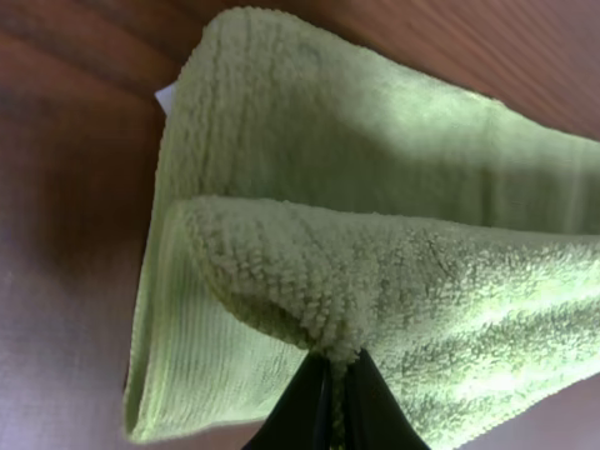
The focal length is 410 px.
i need the depth for the spot at pixel (500, 370)
Answer in cm. -> 16.0 centimetres.
Depth estimate for the spot at pixel (541, 378), please. Answer in cm. -> 17.9 centimetres.
depth from camera for the spot at pixel (444, 28)
Answer in cm. -> 17.6 centimetres.
How much farther off is the spot at pixel (528, 135) than the spot at pixel (228, 235)? Answer in cm. -> 10.8 centimetres.
